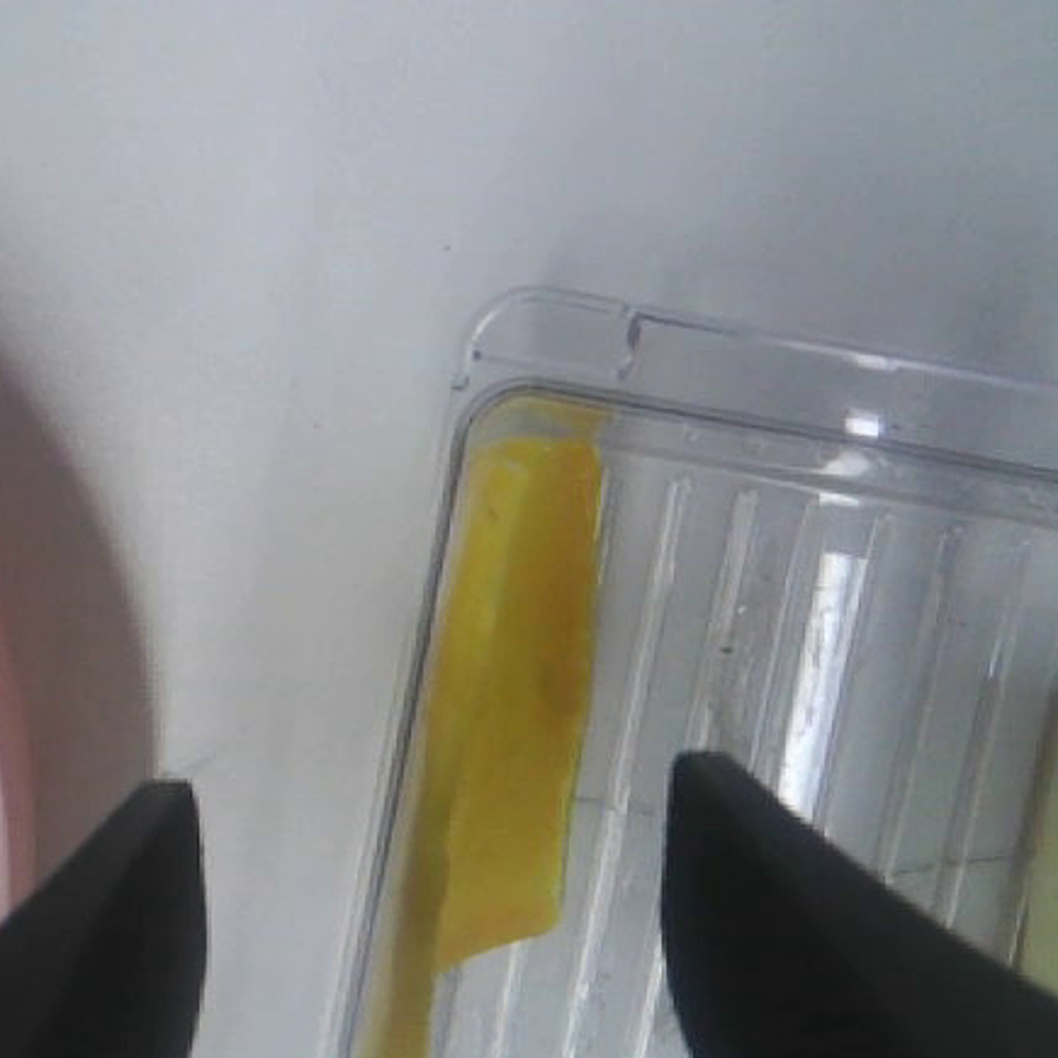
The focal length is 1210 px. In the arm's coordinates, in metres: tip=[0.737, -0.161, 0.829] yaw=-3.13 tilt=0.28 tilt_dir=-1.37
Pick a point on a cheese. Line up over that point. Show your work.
Cheese: pixel (507, 706)
Spot straight below the gripper: (418, 795)
Gap right in the image ≈ 0.012 m
Gap up in the image ≈ 0.003 m
Image right, in the arm's axes = (cos(yaw), sin(yaw)) = (cos(-3.13), sin(-3.13)) = (-1.000, -0.012)
Image up, in the arm's axes = (-sin(yaw), cos(yaw)) = (0.012, -1.000)
Move = gap right × image right + gap up × image up = 0.012 × (-1.000, -0.012) + 0.003 × (0.012, -1.000) = (-0.012, -0.003) m
Target = tip + move = (0.737, -0.161) + (-0.012, -0.003) = (0.725, -0.164) m
Length of the move = √((-0.012)² + (-0.003)²) = 0.012 m
Lined up before the move (within 0.02 m)? 0.012 < 0.02, so yes
